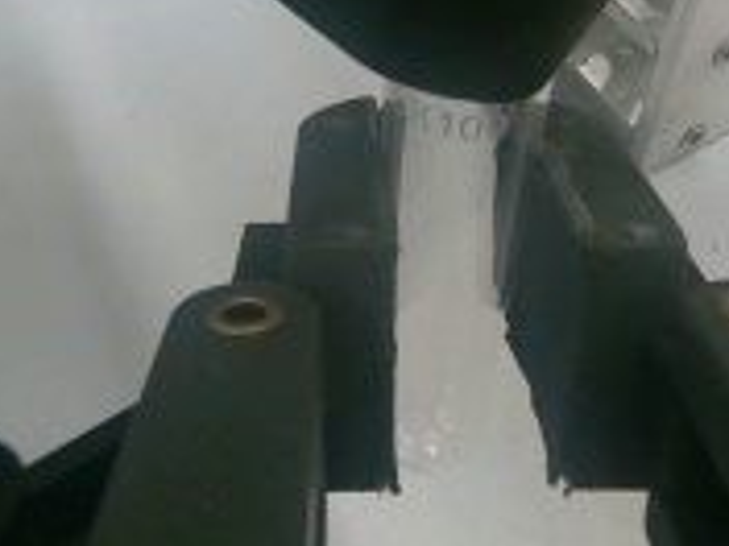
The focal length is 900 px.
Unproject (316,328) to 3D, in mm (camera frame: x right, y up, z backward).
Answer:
(-4, -4, -73)

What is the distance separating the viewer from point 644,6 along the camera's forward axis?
0.653 ft

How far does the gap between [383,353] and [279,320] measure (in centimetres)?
1.1

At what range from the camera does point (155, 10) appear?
0.277 m

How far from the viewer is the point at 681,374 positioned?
0.240 ft

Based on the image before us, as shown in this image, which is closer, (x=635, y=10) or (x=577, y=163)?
(x=577, y=163)

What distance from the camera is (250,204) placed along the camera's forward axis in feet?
0.773

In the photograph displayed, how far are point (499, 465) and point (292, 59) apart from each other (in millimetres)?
133

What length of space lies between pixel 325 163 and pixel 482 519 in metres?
0.121

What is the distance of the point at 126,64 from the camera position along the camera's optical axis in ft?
0.871

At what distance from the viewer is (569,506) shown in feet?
0.628

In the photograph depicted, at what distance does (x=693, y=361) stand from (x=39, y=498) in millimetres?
50

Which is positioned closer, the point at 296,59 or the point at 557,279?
the point at 557,279

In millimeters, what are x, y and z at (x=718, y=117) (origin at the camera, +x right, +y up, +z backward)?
(92, 40, -229)

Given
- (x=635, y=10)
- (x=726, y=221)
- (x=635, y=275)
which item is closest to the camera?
(x=635, y=275)

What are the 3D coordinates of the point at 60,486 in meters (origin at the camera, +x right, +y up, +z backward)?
(-0.023, -0.016, -0.069)

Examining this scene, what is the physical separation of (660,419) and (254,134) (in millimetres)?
185

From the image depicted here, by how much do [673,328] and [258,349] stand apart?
1.38 inches

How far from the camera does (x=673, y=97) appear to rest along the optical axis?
21.1cm

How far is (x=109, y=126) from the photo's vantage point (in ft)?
0.829

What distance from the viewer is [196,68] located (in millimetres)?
263

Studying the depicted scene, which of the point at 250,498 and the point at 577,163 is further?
the point at 577,163

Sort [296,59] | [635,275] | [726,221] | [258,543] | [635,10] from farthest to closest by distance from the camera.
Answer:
[296,59]
[726,221]
[635,10]
[635,275]
[258,543]
